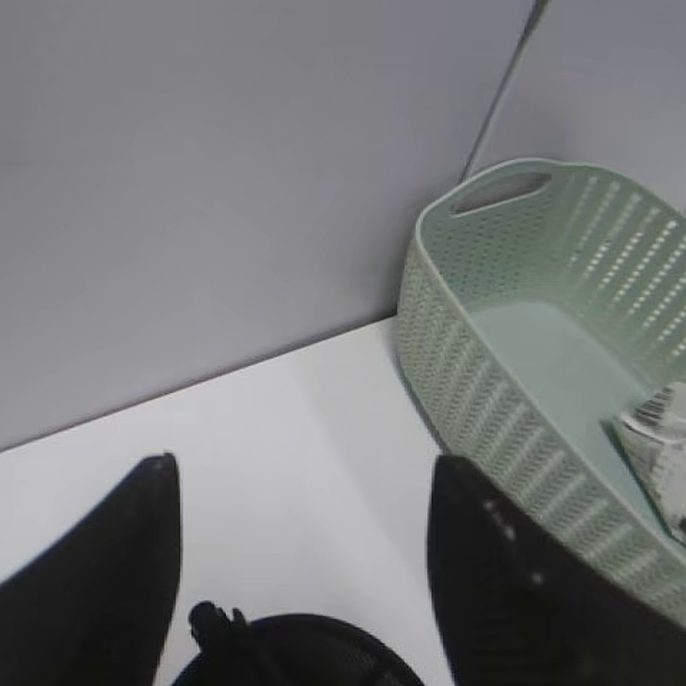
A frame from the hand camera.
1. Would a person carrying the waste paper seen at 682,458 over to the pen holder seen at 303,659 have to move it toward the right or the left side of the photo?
left
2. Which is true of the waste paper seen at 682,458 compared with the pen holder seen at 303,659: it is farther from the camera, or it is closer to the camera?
farther
